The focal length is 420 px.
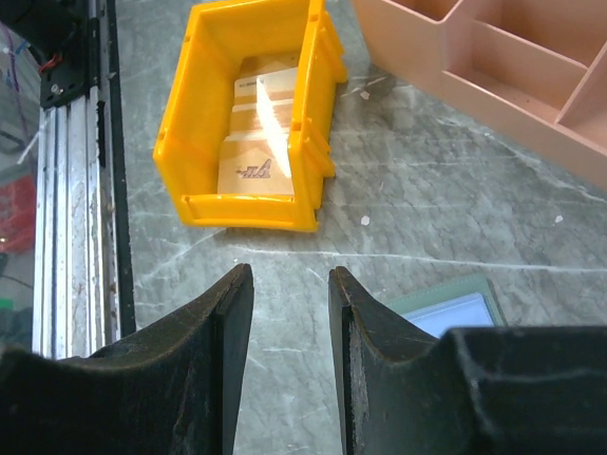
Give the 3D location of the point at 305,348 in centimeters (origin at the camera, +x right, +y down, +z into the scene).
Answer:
(0.2, 9.0, 30.9)

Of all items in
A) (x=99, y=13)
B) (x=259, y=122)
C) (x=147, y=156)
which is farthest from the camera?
(x=99, y=13)

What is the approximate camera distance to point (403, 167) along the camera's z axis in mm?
322

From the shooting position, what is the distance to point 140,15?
19.62 inches

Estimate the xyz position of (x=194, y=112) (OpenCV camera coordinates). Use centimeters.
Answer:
(-8.9, -9.4, 33.7)

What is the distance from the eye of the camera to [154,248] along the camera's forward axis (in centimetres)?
38.8

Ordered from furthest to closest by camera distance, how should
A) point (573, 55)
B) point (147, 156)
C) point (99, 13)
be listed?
point (99, 13) > point (147, 156) > point (573, 55)

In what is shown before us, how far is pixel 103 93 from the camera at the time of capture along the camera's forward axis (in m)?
0.48

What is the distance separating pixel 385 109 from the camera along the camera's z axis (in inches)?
13.46

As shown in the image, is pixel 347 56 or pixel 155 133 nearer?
pixel 347 56

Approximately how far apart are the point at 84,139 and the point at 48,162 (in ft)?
0.19

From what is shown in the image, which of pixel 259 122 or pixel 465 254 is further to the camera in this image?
pixel 259 122

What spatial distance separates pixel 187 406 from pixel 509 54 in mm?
286

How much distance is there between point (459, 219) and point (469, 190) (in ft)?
0.07

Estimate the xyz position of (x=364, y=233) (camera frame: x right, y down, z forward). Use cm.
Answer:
(4.7, 0.5, 31.8)

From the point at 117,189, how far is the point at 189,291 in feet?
0.49

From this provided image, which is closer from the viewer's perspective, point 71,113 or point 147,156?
point 147,156

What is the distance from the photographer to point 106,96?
0.48 meters

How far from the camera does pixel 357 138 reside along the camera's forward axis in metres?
0.34

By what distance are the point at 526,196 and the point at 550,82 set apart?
75 millimetres

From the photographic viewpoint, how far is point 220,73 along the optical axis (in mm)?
368

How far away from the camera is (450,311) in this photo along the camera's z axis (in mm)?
277

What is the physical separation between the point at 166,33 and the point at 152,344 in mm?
478
